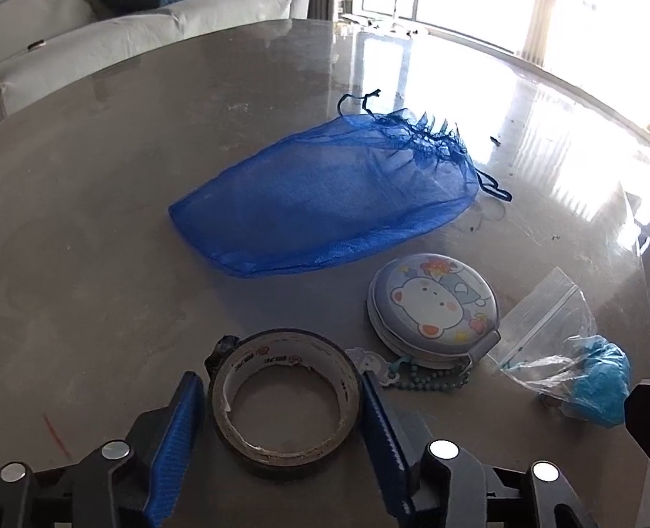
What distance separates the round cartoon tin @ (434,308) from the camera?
Approx. 0.14 m.
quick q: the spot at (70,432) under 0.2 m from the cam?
Yes.
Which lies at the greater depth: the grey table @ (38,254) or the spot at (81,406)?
The grey table @ (38,254).
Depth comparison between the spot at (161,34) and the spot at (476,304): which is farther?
The spot at (161,34).
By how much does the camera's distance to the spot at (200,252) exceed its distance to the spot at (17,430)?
Approx. 0.07 m.
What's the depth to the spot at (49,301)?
Approx. 0.13 m.
